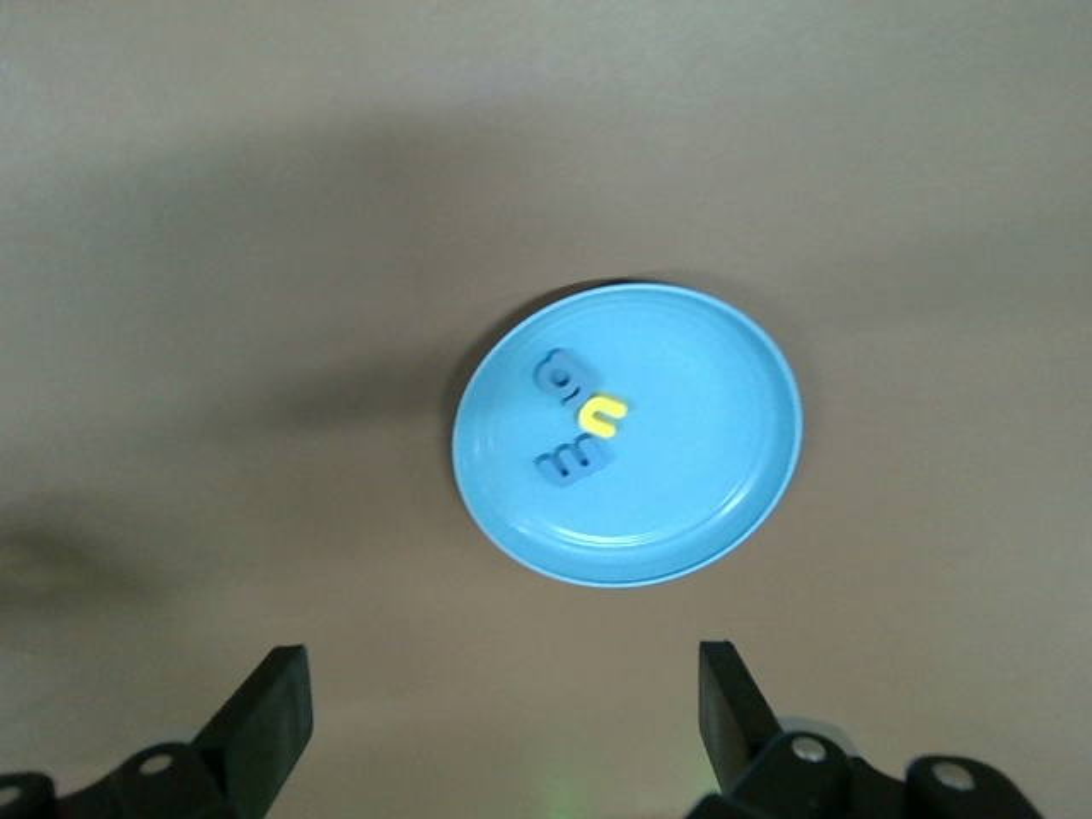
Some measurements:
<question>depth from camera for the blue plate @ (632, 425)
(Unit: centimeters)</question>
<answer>The depth is 39.1 cm.</answer>
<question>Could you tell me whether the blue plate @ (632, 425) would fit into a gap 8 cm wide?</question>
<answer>No.</answer>
